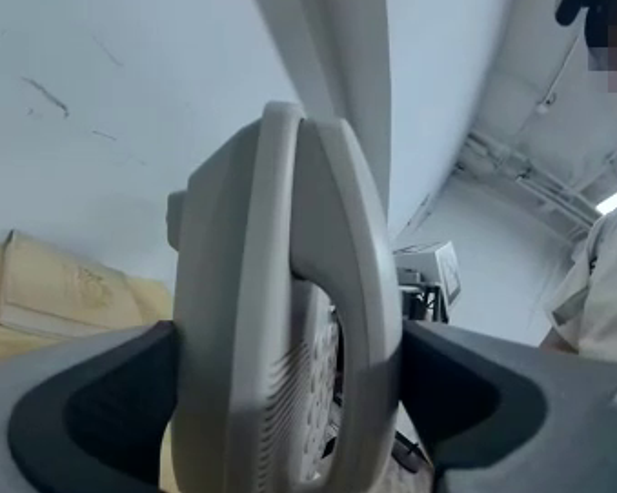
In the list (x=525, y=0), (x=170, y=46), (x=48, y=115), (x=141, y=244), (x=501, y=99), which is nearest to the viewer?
(x=48, y=115)

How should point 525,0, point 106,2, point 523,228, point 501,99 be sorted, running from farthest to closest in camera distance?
1. point 523,228
2. point 501,99
3. point 525,0
4. point 106,2

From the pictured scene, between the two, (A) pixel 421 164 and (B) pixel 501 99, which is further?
(B) pixel 501 99

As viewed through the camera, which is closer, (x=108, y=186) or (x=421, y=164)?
(x=108, y=186)

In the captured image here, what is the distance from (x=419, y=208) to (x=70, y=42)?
261.8 cm

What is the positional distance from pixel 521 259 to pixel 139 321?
3659 millimetres

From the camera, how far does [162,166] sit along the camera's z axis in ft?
1.515

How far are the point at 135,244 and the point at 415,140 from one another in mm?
1025

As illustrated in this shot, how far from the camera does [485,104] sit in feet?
6.595

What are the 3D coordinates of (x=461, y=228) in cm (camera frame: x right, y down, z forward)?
(180.7, -16.7, 303.8)

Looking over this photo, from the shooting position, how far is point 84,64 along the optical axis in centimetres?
25.2

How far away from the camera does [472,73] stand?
1155mm

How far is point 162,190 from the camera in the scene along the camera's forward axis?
1.626 ft

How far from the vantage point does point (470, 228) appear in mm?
3014

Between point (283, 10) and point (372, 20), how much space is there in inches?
7.15

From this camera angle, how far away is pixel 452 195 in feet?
10.218

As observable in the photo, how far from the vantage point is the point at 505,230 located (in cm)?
290.8

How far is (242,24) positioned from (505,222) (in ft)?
11.628

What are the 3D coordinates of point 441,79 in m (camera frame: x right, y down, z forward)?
(0.494, -0.590, 0.824)

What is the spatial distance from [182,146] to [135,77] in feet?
0.530

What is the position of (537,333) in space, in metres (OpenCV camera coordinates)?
(2.588, 1.100, 2.656)

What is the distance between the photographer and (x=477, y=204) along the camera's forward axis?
302.3 cm

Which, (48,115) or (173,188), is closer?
(48,115)
